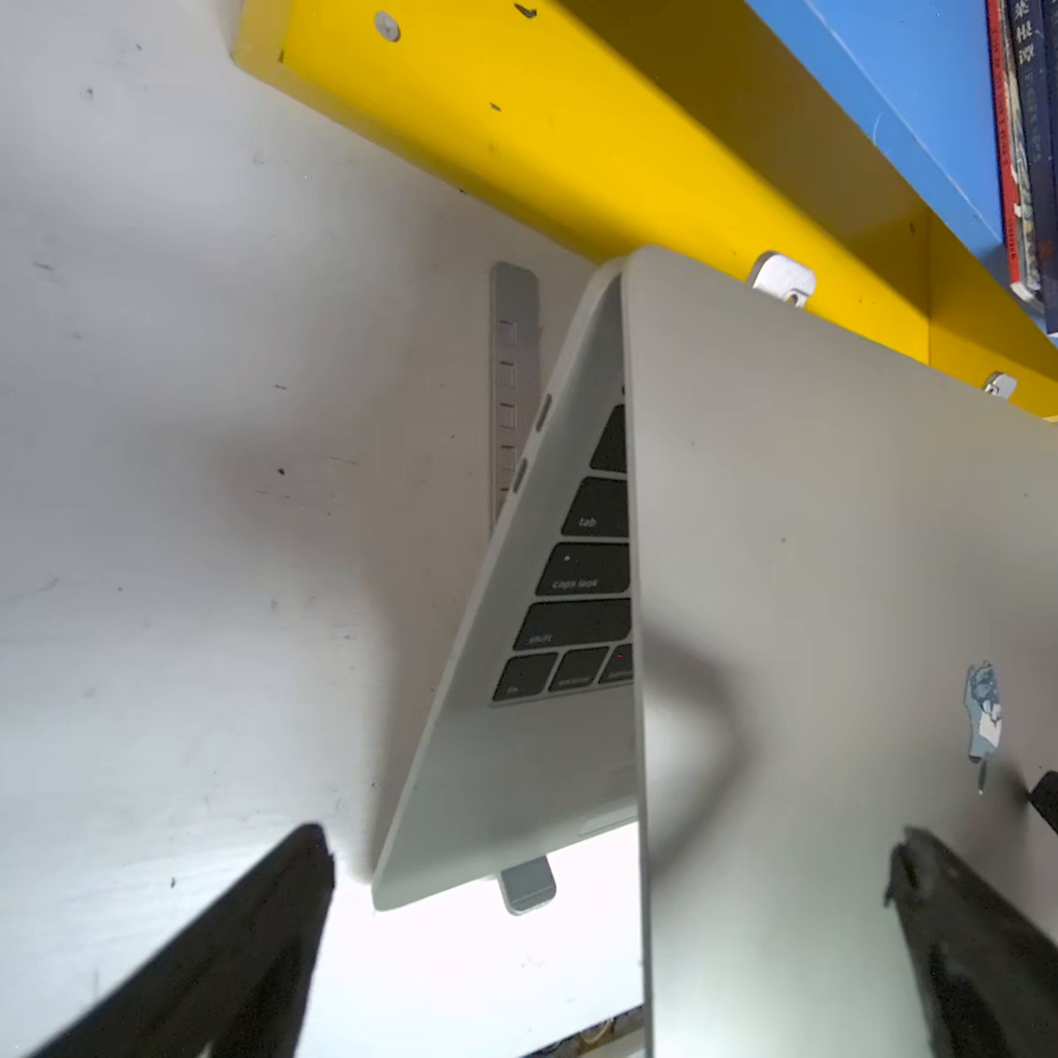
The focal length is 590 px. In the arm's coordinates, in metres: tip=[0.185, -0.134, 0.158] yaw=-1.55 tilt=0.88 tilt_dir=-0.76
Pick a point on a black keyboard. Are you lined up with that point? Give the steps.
Black keyboard: at (579, 587)
Spot straight below the gripper: (342, 711)
Gap right in the picture ≈ 0.034 m
Gap up in the picture ≈ 0.039 m
Picture right, in the arm's axes = (cos(yaw), sin(yaw)) = (cos(-1.55), sin(-1.55)) = (0.021, -1.000)
Picture up, in the arm's axes = (-sin(yaw), cos(yaw)) = (1.000, 0.021)
Move = gap right · picture right + gap up · picture up = 0.034 · (0.021, -1.000) + 0.039 · (1.000, 0.021) = (0.040, -0.033) m
Goal = tip + move = (0.185, -0.134) + (0.040, -0.033) = (0.225, -0.167) m
Length of the move = √(0.040² + (-0.033)²) = 0.052 m
Lined up (within 0.02 m)? 0.052 ≥ 0.02, so no
